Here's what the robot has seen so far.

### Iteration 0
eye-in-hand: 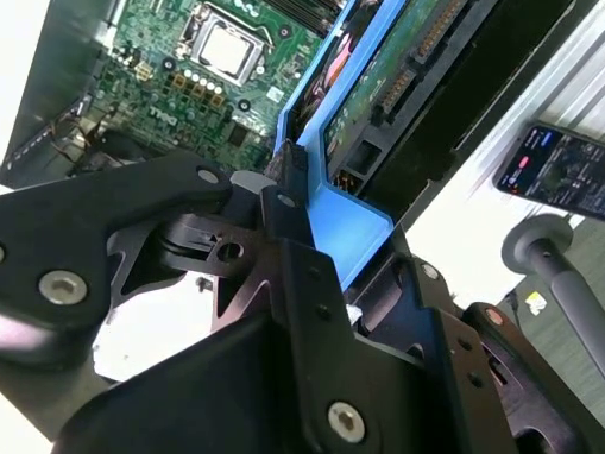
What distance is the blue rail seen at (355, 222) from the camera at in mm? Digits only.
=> 127
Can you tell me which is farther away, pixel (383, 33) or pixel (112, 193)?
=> pixel (383, 33)

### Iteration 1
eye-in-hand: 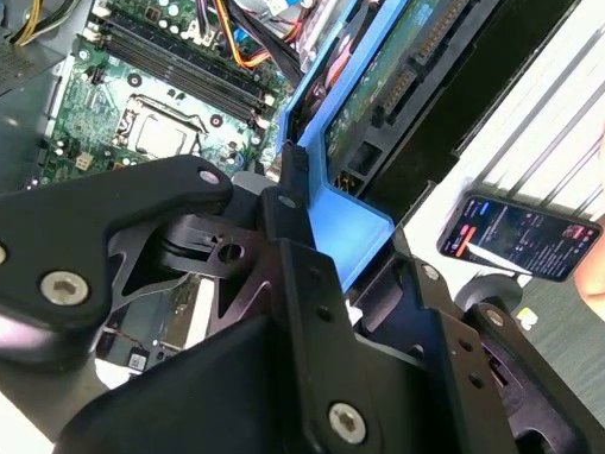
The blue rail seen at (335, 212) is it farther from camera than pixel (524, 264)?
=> No

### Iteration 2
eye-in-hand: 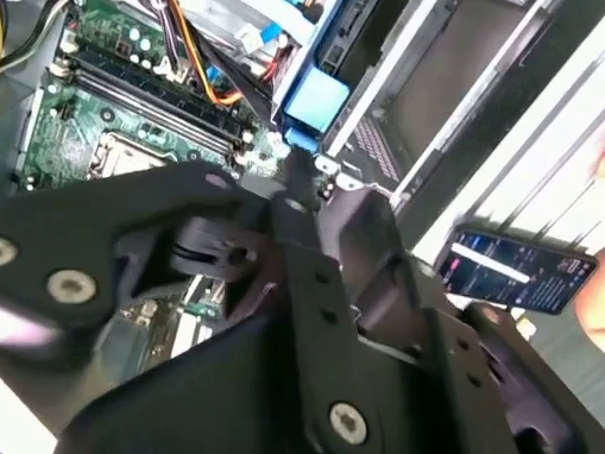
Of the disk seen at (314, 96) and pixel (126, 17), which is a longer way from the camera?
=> pixel (126, 17)
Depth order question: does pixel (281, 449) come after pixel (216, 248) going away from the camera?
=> No
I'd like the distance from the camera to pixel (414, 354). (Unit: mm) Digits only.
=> 96
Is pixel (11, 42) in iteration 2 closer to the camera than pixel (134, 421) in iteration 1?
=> No
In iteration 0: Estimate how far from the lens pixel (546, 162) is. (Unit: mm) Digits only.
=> 476
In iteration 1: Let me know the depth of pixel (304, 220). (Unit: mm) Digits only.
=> 112
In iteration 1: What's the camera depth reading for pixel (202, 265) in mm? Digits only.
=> 109
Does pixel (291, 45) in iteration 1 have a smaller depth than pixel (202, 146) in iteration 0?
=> Yes
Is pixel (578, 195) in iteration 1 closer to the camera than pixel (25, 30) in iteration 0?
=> No
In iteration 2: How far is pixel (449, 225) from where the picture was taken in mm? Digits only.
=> 457
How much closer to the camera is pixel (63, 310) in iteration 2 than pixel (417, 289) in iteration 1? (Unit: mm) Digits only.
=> 52
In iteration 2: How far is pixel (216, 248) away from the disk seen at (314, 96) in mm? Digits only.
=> 143
